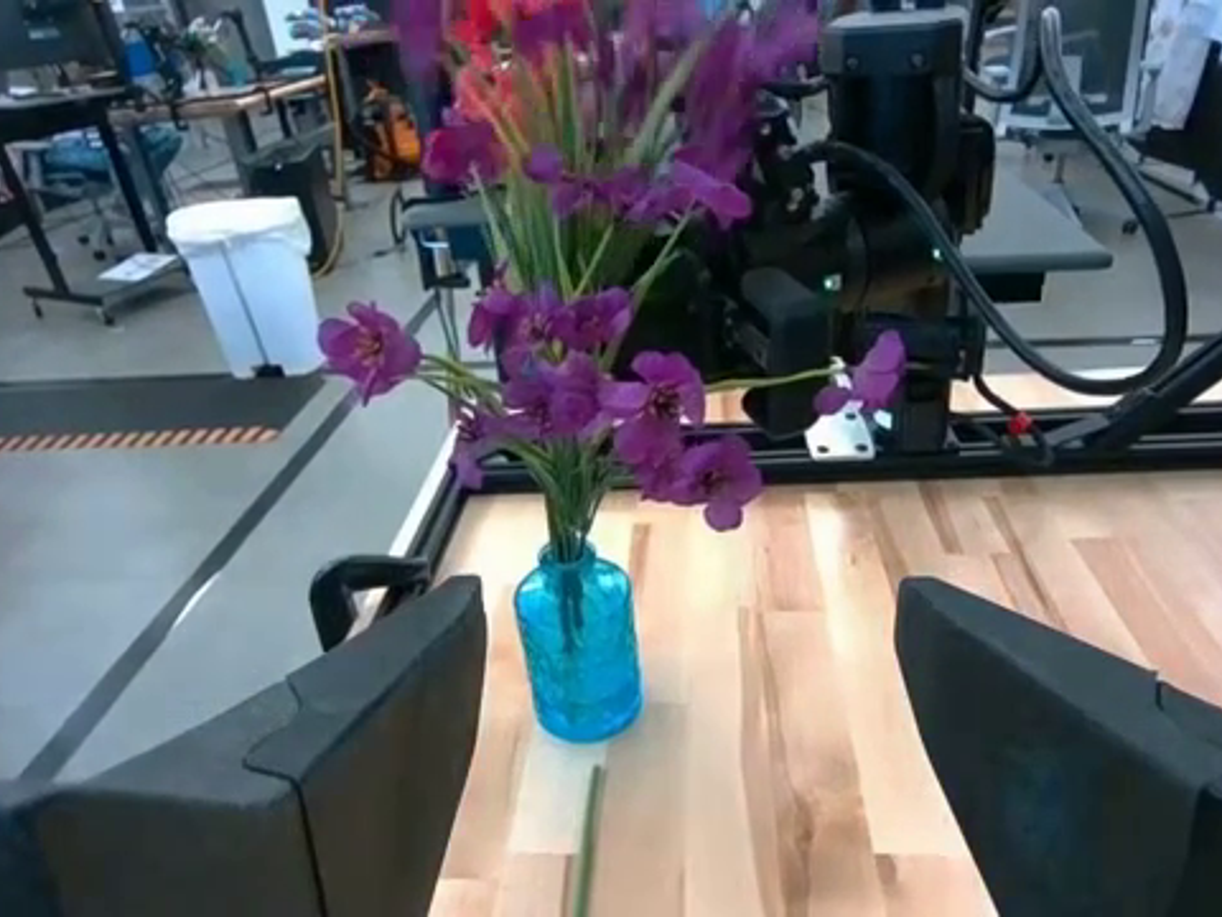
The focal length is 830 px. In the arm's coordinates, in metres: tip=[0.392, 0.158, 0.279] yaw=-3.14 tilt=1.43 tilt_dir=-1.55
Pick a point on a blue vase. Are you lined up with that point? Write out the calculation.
Blue vase: pixel (576, 622)
Going straight down, the gripper lands: below the picture
Error right in the picture ≈ -0.058 m
Error up in the picture ≈ 0.249 m
Picture right, in the arm's axes = (cos(yaw), sin(yaw)) = (cos(-3.14), sin(-3.14)) = (-1.000, -0.002)
Picture up, in the arm's axes = (-sin(yaw), cos(yaw)) = (0.002, -1.000)
Move = error right × picture right + error up × picture up = -0.058 × (-1.000, -0.002) + 0.249 × (0.002, -1.000) = (0.058, -0.249) m
Goal = tip + move = (0.392, 0.158) + (0.058, -0.249) = (0.450, -0.091) m
Distance to move = √(0.058² + (-0.249)²) = 0.256 m
Lined up (within 0.02 m)? 0.256 ≥ 0.02, so no
